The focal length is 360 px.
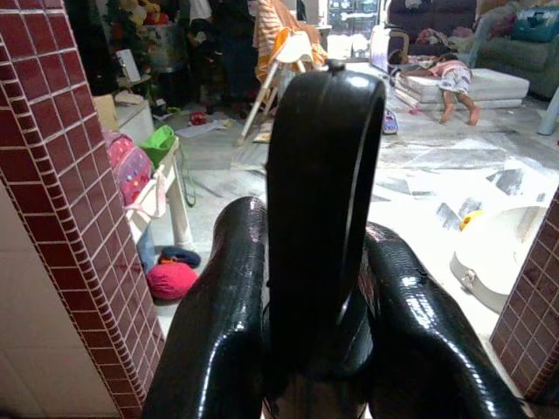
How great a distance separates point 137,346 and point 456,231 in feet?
3.943

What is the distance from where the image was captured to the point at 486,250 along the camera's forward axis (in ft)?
3.809

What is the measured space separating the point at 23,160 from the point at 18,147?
17mm

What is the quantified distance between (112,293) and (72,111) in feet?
1.067

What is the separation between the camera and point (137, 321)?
2.488 ft

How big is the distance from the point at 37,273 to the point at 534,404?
1.081 meters

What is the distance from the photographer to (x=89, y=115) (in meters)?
0.600

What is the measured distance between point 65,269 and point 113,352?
21.7cm

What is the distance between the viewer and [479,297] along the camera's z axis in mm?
1077

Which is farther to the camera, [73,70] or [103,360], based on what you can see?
[103,360]

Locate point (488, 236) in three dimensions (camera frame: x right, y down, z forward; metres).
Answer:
(0.703, 0.101, 1.190)

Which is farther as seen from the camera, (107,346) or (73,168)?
(107,346)

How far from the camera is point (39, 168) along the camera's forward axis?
48.3cm

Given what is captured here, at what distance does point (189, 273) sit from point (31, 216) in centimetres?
67.7

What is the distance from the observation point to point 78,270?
57.1 cm

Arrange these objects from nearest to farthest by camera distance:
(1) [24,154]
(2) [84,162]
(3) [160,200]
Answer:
(1) [24,154]
(2) [84,162]
(3) [160,200]

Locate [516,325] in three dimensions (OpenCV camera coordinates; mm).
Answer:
(578, 289, 861)

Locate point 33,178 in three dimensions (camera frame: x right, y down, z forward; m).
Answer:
(-0.340, -0.039, 0.487)

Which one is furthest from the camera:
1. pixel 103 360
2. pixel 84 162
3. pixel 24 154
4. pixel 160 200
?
pixel 160 200

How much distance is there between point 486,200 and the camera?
1.577 m

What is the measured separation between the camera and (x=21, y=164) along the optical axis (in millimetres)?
476

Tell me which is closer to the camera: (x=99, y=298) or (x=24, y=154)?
(x=24, y=154)

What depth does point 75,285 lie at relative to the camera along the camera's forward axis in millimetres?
591
